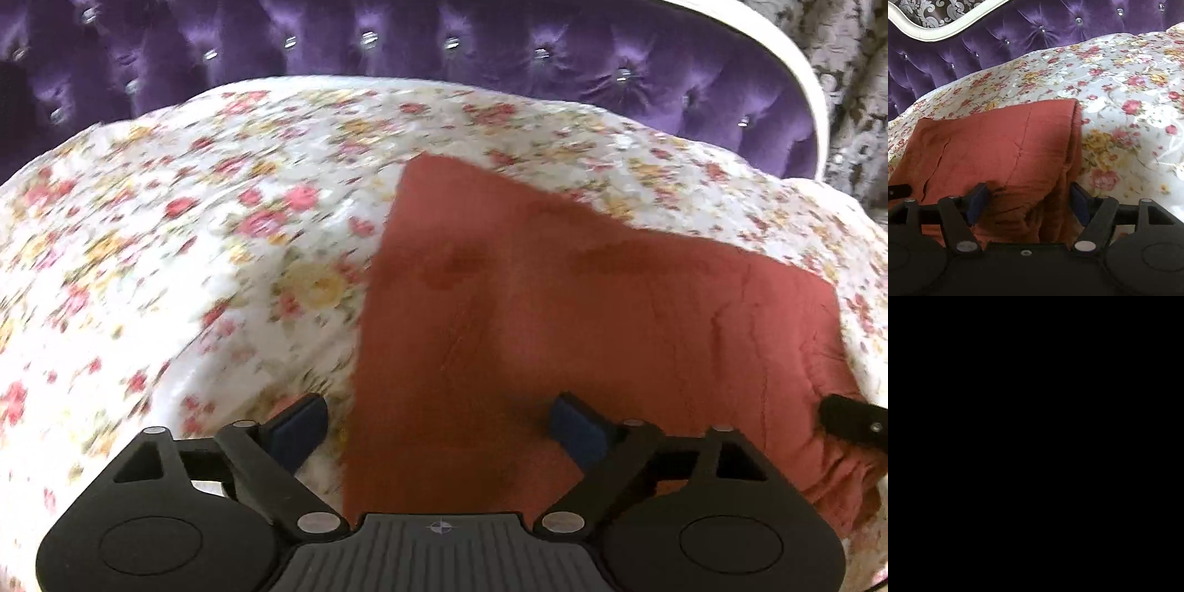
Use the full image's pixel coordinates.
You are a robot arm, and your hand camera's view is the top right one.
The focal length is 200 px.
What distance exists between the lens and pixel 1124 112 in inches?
7.33

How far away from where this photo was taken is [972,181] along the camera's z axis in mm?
154

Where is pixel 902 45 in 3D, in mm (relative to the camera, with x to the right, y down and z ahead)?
(-433, -333, 481)

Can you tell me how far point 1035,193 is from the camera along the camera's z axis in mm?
130

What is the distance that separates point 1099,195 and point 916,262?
0.125 meters

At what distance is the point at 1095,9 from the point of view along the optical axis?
1.075ft

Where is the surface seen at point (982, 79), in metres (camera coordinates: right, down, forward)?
(-0.119, -0.153, 0.419)

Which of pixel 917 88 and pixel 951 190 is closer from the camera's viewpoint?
pixel 951 190

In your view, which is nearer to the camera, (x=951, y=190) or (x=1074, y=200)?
(x=1074, y=200)

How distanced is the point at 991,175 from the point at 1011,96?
18.4cm

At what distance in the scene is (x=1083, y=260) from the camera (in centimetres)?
5.2

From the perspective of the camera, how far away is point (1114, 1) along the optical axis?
1.004ft

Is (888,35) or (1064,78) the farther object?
(888,35)

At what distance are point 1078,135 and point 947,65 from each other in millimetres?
512

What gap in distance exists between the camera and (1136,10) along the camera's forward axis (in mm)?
304

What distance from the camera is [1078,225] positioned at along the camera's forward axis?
117 mm

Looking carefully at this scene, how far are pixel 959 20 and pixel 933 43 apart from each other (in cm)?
11.3
